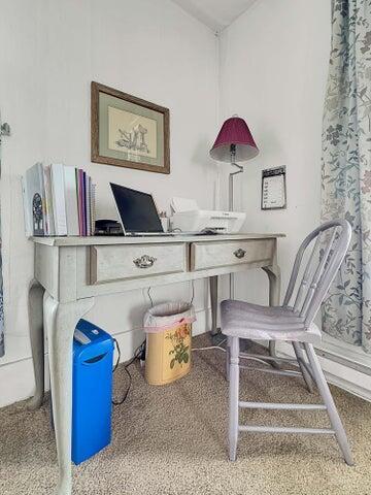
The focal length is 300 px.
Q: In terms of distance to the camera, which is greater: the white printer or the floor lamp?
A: the floor lamp
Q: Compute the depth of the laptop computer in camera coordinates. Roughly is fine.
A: 4 ft
